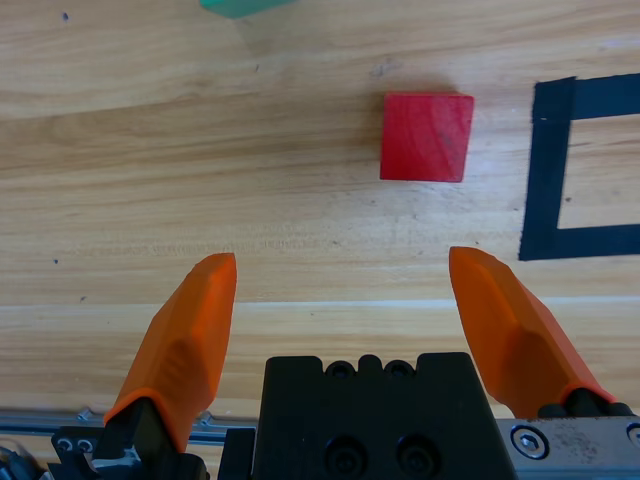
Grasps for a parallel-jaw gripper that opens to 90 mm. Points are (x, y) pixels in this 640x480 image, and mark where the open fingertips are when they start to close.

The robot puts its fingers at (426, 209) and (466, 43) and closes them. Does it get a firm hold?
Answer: Yes

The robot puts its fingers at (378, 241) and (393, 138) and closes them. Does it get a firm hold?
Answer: No

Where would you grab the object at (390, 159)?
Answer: [[361, 131], [478, 134]]

